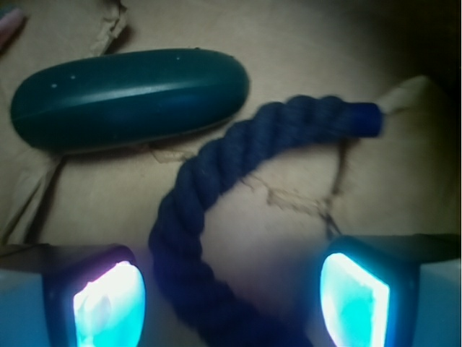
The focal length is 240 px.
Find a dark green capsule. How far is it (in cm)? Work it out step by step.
Location: (130, 97)
Edge pixels: (122, 53), (137, 142)
Size in the image = sqrt((137 - 122)^2 + (142 - 53)^2) = 90 px
Actual size: about 2.5 cm
Distance from the camera = focal length * actual size / size in the image = 240 * 2.5 / 90 = 6.7 cm
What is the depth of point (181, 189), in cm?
7.3
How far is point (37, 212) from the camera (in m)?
0.077
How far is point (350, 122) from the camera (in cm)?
7.3
